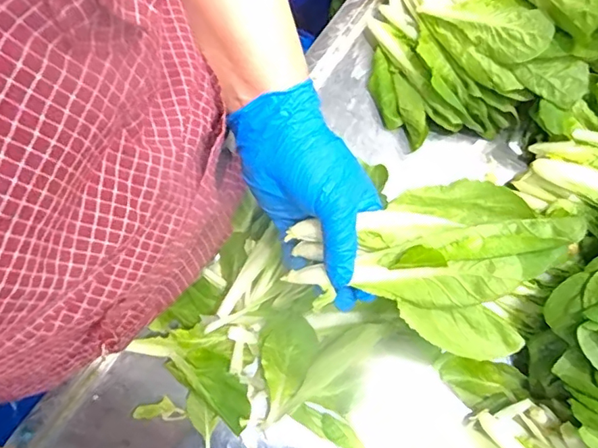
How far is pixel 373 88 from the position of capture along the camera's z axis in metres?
0.575

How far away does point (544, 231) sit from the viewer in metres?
0.349

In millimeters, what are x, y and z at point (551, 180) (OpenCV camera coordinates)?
(239, -41, 501)

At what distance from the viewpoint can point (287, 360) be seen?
1.543 feet

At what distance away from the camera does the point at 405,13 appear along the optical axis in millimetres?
571

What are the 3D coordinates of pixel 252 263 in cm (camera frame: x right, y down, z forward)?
(-4.2, 3.6, 49.3)

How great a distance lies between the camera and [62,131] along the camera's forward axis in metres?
0.201

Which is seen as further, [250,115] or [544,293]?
[544,293]

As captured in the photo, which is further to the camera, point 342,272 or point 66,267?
point 342,272

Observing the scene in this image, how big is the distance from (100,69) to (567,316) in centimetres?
38.1

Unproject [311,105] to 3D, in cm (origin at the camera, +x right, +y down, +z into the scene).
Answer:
(0.8, -7.8, 35.7)

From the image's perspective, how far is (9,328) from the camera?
0.220 m

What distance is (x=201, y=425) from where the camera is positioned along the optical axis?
0.498m

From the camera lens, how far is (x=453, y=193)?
1.235ft

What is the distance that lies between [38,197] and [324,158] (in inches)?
7.46

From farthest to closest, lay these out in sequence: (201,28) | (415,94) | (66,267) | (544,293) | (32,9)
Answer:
(415,94), (544,293), (201,28), (66,267), (32,9)

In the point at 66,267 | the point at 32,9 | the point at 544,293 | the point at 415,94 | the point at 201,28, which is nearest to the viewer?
the point at 32,9

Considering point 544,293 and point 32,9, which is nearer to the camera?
point 32,9

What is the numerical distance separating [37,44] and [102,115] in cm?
3.6

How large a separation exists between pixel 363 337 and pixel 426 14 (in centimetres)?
32.7

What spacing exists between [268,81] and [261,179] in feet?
0.219

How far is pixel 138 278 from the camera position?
0.998 feet

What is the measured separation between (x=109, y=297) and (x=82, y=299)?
1.3 centimetres
